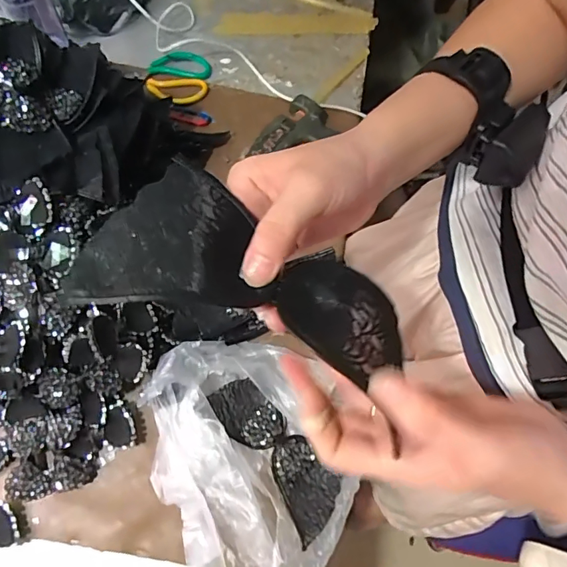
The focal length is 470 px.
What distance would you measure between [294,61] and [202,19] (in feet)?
0.609

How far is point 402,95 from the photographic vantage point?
0.327 m

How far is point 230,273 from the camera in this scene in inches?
9.76

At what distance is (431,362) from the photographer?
1.495ft

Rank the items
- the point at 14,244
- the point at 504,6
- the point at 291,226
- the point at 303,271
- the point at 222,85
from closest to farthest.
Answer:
1. the point at 291,226
2. the point at 303,271
3. the point at 504,6
4. the point at 14,244
5. the point at 222,85

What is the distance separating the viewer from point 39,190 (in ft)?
1.734

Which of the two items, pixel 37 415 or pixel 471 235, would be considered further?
pixel 37 415

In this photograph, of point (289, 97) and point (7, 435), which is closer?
point (7, 435)

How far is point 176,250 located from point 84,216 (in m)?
0.380

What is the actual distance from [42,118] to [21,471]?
0.426m

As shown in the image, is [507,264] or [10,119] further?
[10,119]

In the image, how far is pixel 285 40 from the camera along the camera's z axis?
0.837 meters

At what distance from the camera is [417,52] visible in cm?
143.2

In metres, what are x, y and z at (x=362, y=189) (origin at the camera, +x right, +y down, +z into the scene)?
(0.044, -0.054, 0.273)

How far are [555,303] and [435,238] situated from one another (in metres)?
0.131

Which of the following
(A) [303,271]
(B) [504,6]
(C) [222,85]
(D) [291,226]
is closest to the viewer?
(D) [291,226]

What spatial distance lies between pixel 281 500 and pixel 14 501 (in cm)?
31.8

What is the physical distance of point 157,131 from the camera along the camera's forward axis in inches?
24.45

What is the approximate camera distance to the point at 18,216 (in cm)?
52.6

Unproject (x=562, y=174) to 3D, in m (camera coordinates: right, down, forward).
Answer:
(0.174, -0.069, 0.315)

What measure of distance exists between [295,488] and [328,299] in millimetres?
396

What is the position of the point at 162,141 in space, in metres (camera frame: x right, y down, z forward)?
(-0.169, -0.197, 0.636)

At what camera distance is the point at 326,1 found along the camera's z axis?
883 mm
